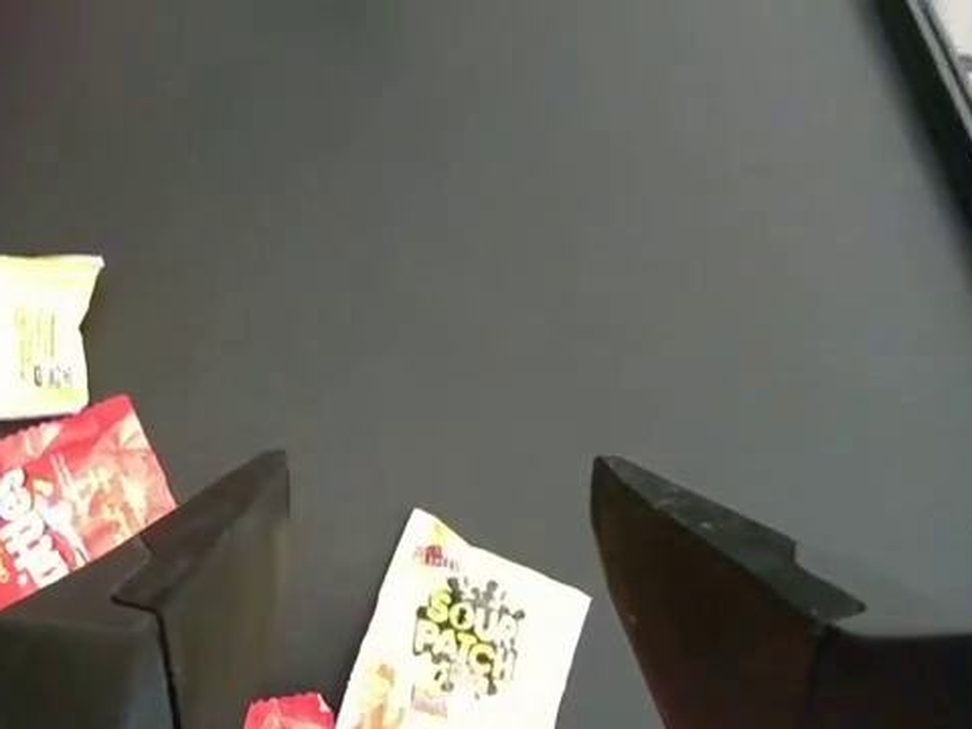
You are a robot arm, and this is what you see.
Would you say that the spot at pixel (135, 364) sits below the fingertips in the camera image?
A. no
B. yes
A.
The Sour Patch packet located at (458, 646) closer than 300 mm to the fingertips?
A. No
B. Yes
B.
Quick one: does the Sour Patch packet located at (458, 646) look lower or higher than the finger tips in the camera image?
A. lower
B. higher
A.
